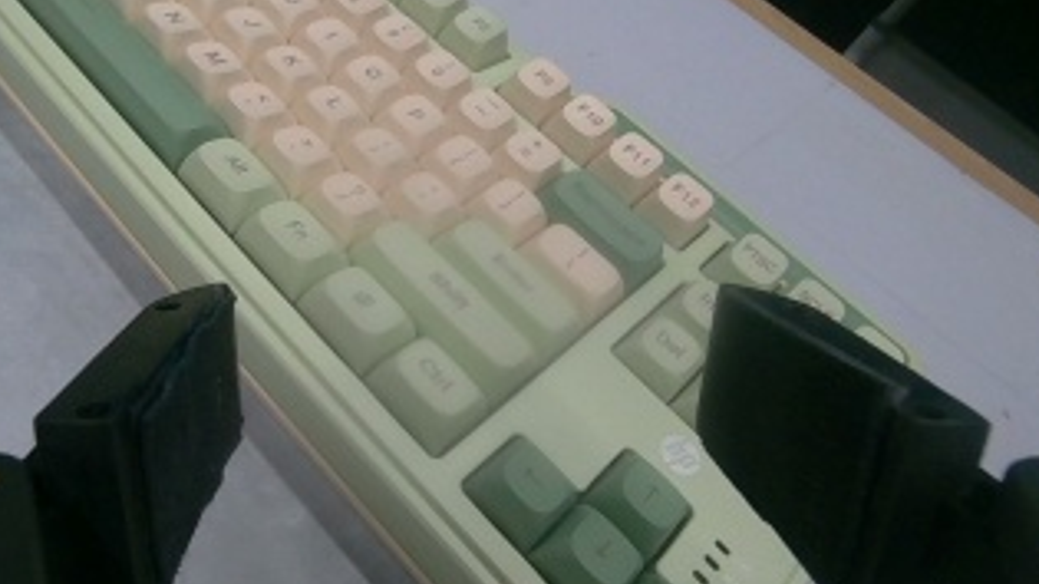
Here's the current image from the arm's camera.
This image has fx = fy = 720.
Query: Give the depth of the keyboard at (470, 245) relative to the camera. Report lengths in m.
Result: 0.178 m
Query: Grasp planning: width of the Ctrl key at (423, 384)? Report lengths in m.
Result: 0.021 m
Query: Estimate how far the keyboard at (470, 245) lies from the Ctrl key at (423, 384) in the physical scene. Report lengths in m.
Result: 0.043 m
